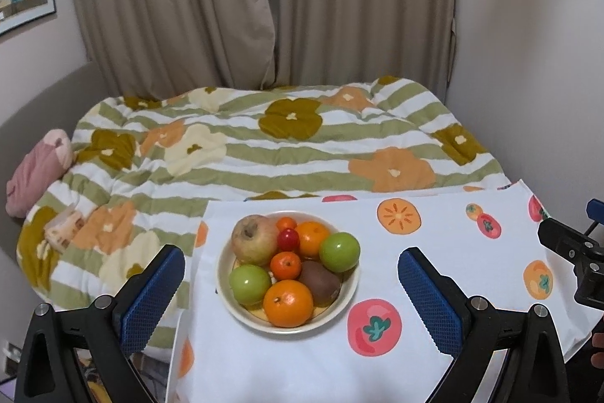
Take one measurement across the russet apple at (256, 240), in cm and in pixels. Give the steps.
True size ≈ 6.5 cm
Edge pixels: (230, 240), (277, 241)
Apparent size = √((277 - 230)² + (241 - 240)²) = 47 px
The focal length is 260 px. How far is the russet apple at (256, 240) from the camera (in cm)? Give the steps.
Depth = focal length × true size / apparent size = 260 × 6.5 / 47 = 36.0 cm
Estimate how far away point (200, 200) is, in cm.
74.8
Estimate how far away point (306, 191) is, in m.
0.755
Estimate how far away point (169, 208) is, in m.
0.730
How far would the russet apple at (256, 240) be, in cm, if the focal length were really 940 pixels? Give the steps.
Depth = focal length × true size / apparent size = 940 × 6.5 / 47 = 130.0 cm
